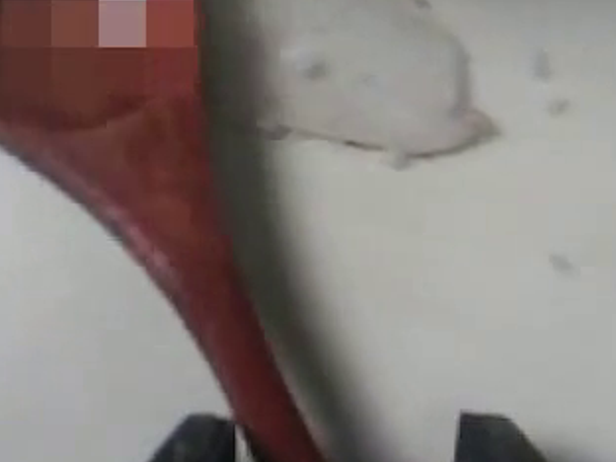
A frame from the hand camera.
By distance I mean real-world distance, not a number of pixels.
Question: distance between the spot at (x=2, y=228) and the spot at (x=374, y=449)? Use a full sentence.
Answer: The actual distance between the spot at (x=2, y=228) and the spot at (x=374, y=449) is close to 5.9 cm.

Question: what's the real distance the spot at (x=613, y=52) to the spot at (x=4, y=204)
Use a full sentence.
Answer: A straight line from the spot at (x=613, y=52) to the spot at (x=4, y=204) would be 8.7 cm long.

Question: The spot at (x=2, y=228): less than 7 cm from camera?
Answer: No.

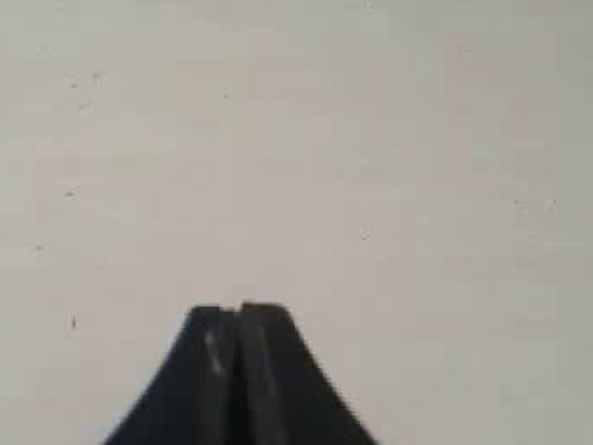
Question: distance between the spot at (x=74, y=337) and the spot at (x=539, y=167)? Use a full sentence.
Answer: The actual distance between the spot at (x=74, y=337) and the spot at (x=539, y=167) is close to 24.7 cm.

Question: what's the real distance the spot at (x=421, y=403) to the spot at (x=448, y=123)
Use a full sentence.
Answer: A straight line from the spot at (x=421, y=403) to the spot at (x=448, y=123) would be 19.3 cm long.

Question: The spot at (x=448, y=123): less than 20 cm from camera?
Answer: No.

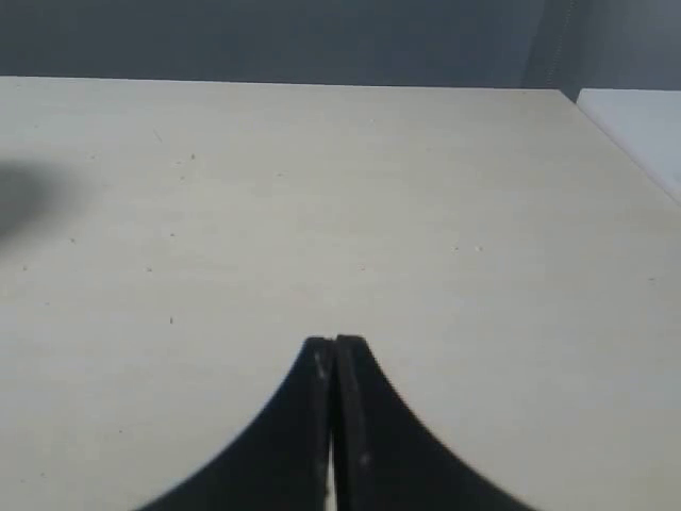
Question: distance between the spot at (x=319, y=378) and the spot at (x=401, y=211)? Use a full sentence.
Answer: The actual distance between the spot at (x=319, y=378) and the spot at (x=401, y=211) is close to 35.7 cm.

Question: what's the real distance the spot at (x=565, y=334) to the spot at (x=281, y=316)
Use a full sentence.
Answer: A straight line from the spot at (x=565, y=334) to the spot at (x=281, y=316) would be 18.7 cm long.

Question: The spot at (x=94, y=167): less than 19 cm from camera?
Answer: No.

